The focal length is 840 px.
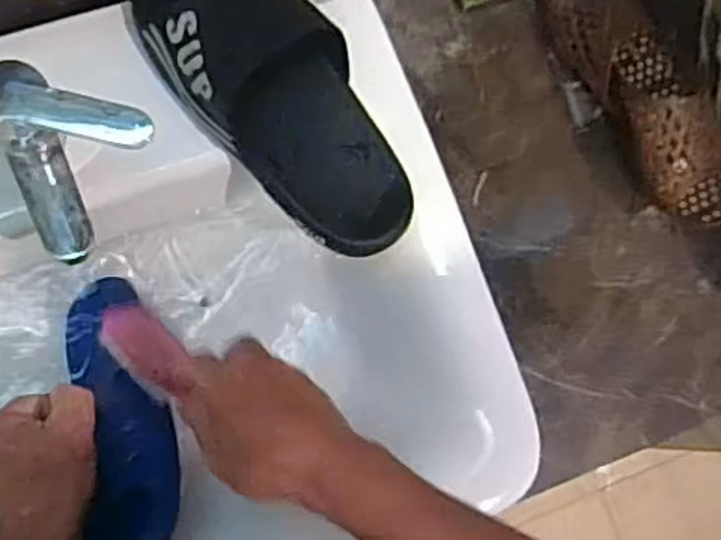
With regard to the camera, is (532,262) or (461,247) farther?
(532,262)

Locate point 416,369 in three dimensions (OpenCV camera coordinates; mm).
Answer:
(42, 79, 661)

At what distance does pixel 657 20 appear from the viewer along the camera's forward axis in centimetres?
80.0

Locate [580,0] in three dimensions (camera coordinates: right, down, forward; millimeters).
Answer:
(186, -230, 771)

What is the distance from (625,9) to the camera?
77.0 cm

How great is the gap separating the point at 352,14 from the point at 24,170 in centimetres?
28.0

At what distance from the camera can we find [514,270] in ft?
2.506

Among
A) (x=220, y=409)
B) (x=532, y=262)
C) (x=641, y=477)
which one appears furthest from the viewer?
(x=641, y=477)

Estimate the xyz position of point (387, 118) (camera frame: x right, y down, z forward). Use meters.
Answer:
(0.018, -0.114, 0.655)

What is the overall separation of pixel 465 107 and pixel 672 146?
175 millimetres

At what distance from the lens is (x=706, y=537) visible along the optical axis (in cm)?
141.2

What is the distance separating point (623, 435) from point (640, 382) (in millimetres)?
50

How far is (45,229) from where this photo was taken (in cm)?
51.7

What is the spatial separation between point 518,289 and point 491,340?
0.133 m

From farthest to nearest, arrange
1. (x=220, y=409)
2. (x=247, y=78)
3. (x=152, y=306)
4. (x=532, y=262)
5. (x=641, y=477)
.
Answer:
(x=641, y=477) > (x=532, y=262) > (x=152, y=306) > (x=247, y=78) > (x=220, y=409)

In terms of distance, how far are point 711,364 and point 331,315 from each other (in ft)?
1.170

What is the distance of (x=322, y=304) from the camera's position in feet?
2.238

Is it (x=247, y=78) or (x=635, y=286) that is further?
(x=635, y=286)

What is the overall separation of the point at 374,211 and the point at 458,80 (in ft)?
0.728

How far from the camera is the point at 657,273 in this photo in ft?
2.604

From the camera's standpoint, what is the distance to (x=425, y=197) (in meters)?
0.656

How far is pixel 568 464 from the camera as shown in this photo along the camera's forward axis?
28.77 inches
